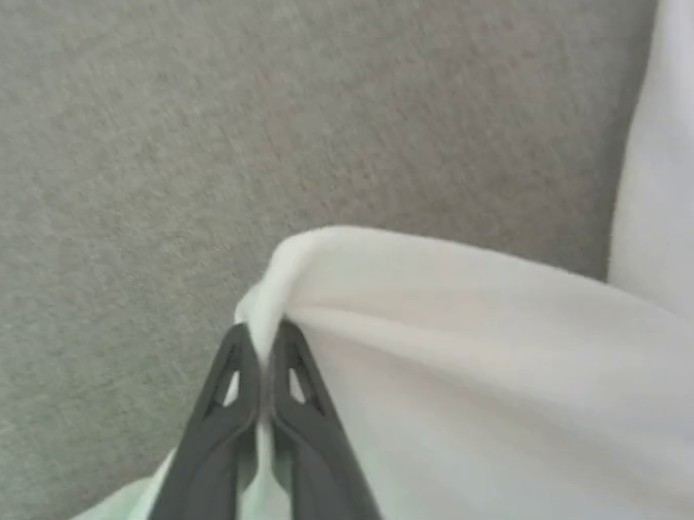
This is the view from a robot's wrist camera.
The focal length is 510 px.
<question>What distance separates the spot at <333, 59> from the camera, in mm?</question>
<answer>128 mm</answer>
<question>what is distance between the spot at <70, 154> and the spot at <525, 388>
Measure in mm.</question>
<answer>121 mm</answer>
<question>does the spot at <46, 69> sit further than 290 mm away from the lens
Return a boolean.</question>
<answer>False</answer>
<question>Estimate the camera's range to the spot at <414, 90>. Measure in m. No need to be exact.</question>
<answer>0.13 m</answer>
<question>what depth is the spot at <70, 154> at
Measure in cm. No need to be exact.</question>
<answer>12 cm</answer>
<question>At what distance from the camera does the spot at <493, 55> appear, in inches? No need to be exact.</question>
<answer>5 in</answer>
